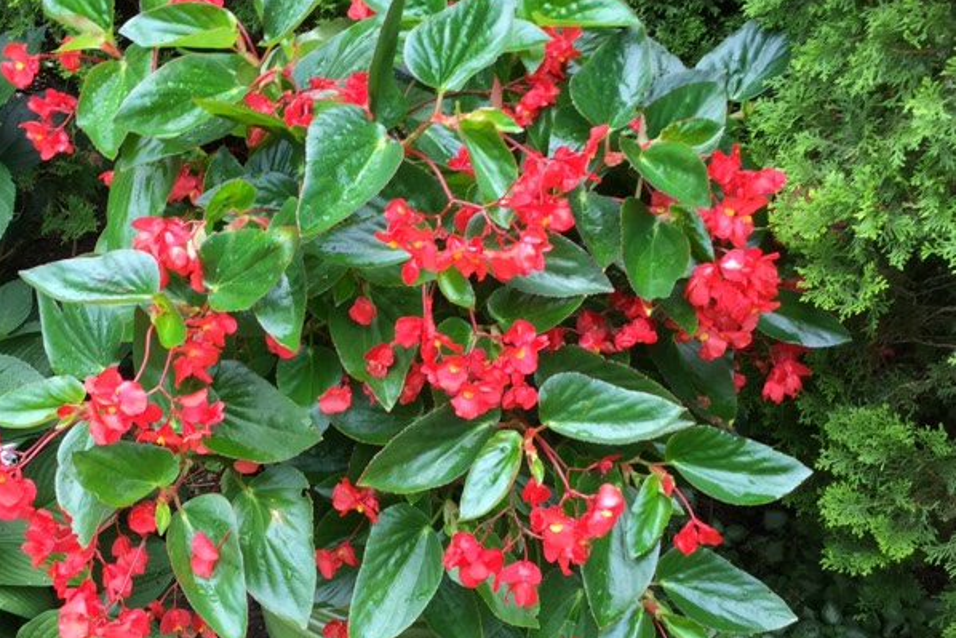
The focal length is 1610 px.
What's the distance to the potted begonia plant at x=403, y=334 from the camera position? Somewhere near 4.4 ft.
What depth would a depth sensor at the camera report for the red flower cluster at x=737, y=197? 4.6 ft or so.
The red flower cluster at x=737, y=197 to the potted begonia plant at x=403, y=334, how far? Best guess: 1.1 ft.
